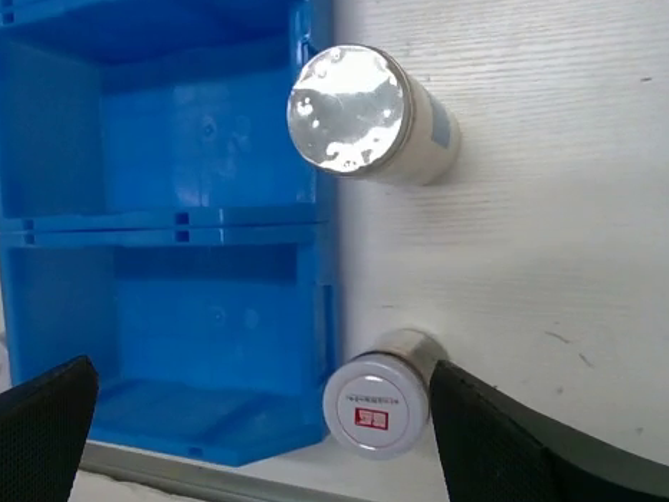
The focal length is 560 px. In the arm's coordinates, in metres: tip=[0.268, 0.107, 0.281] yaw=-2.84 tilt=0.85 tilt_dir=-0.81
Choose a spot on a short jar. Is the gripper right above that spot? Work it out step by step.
Short jar: at (373, 408)
Going straight down, the gripper lands at: (450, 280)
Error right in the picture ≈ -0.023 m
Error up in the picture ≈ -0.067 m
Picture right, in the arm's axes = (cos(yaw), sin(yaw)) = (cos(-2.84), sin(-2.84)) = (-0.955, -0.297)
Picture up, in the arm's axes = (-sin(yaw), cos(yaw)) = (0.297, -0.955)
Move = error right × picture right + error up × picture up = -0.023 × (-0.955, -0.297) + (-0.067) × (0.297, -0.955) = (0.002, 0.071) m
Goal = tip + move = (0.268, 0.107) + (0.002, 0.071) = (0.270, 0.178) m
Length of the move = √(0.002² + 0.071²) = 0.071 m
Lined up (within 0.02 m)? 0.071 ≥ 0.02, so no
